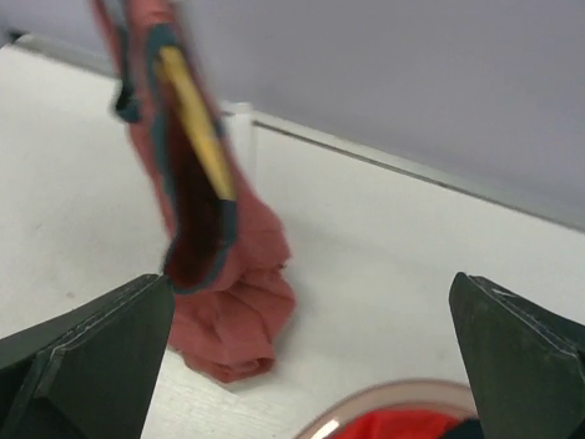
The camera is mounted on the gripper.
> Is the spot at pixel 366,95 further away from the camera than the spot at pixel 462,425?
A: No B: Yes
B
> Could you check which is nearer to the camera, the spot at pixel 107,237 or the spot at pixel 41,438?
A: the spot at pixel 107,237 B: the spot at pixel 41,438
B
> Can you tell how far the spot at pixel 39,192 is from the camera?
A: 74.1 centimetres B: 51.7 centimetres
A
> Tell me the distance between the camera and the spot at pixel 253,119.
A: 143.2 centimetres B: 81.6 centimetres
B
